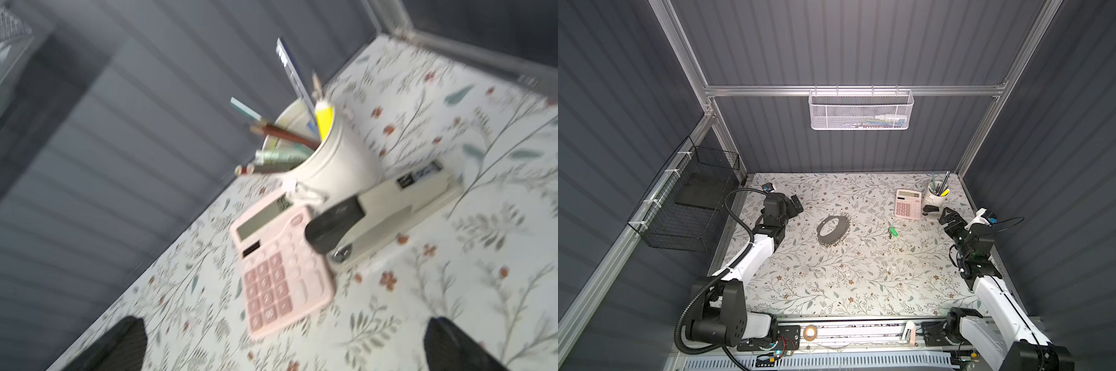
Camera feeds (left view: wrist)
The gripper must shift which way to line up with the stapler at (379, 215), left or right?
For the stapler at (379, 215), it's right.

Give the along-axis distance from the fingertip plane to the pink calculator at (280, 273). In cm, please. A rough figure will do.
19 cm.

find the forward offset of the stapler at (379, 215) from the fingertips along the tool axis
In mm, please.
Roughly 159 mm.

